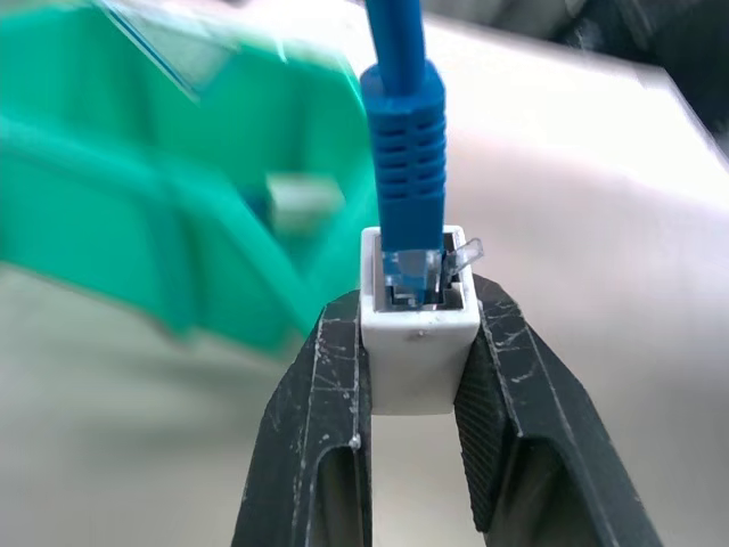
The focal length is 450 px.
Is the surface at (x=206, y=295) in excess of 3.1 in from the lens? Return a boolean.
True

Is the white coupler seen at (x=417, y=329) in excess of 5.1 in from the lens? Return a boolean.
False

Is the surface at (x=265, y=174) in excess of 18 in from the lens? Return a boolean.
False

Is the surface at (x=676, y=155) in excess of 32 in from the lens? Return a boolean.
False

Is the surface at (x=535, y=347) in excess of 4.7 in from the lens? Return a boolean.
False

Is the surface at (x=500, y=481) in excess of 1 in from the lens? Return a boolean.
True

